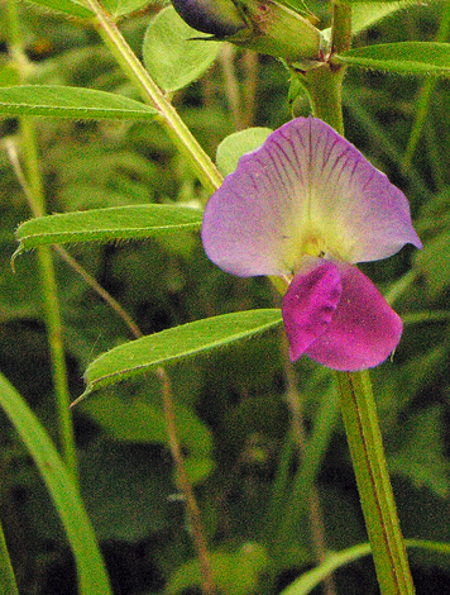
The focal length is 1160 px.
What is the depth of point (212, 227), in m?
0.101
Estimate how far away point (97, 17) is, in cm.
12.9
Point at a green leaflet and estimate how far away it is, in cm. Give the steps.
Position in the image: (177, 344)
Edge pixels: (86, 375), (278, 312)
Span in the image = √((278 − 86)² + (375 − 312)²) = 202 px
Actual span ≈ 1.9 cm
Depth = focal length × actual span / span in the image = 1160 × 1.9 / 202 = 10.9 cm
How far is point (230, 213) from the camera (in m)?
0.102
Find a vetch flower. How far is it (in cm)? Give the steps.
Position in the image: (314, 239)
Edge pixels: (271, 136), (369, 366)
Span in the image = √((369 − 271)² + (366 − 136)²) = 250 px
Actual span ≈ 2.3 cm
Depth = focal length × actual span / span in the image = 1160 × 2.3 / 250 = 10.7 cm
